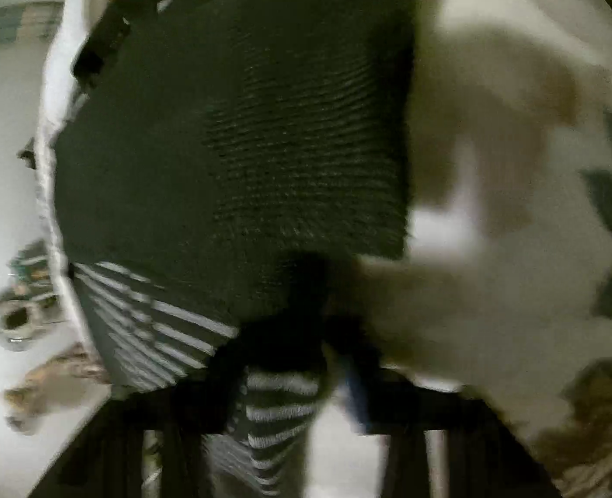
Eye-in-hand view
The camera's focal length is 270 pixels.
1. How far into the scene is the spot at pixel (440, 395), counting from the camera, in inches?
2.6 in
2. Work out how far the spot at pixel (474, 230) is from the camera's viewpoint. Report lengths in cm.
7.3 cm
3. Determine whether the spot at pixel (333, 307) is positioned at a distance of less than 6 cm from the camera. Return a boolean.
false
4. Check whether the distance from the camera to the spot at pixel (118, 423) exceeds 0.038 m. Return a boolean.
true
